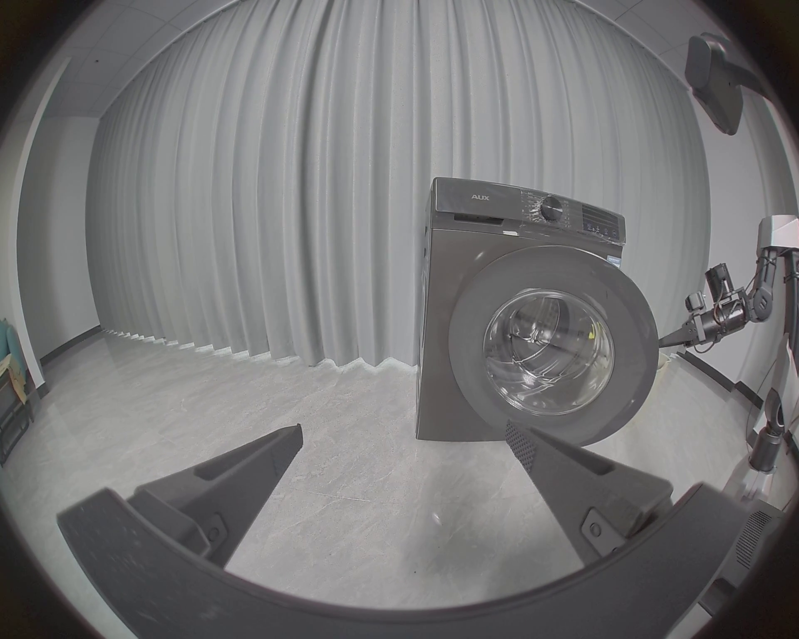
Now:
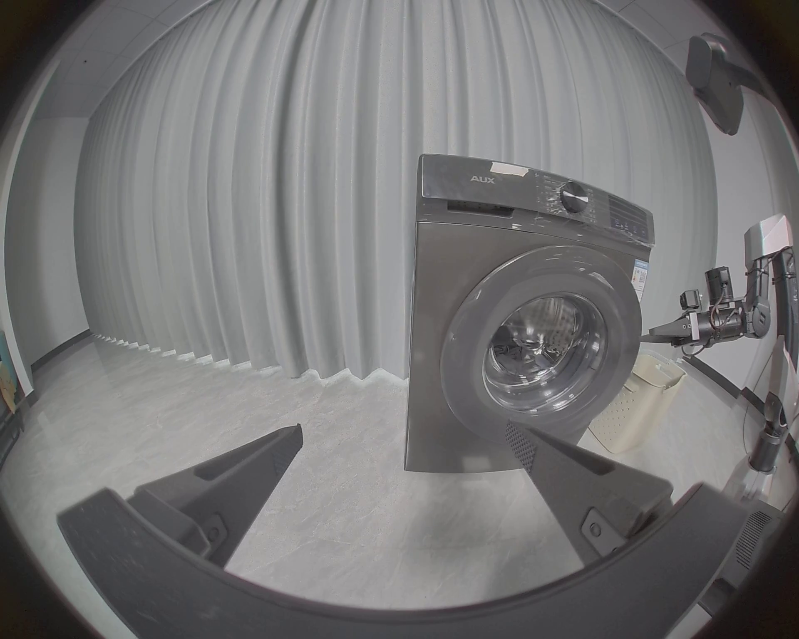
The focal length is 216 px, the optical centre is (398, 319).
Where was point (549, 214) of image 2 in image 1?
[531, 222]
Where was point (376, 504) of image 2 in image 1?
[393, 468]
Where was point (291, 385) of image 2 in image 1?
[310, 372]
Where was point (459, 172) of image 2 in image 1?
[462, 191]
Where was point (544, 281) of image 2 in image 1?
[529, 273]
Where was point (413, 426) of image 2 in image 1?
[425, 394]
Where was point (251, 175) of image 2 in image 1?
[275, 180]
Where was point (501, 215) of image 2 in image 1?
[494, 224]
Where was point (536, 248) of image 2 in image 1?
[521, 248]
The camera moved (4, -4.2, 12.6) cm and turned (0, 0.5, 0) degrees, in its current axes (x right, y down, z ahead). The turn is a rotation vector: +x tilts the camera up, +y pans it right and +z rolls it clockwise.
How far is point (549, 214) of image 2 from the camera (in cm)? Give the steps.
Match in image 1: (531, 222)
Lens distortion: too large to triangulate
Depth by eye ≈ 31.8 cm
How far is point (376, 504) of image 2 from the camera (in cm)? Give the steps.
Match in image 1: (393, 468)
Lens distortion: too large to triangulate
Depth by eye ≈ 50.1 cm
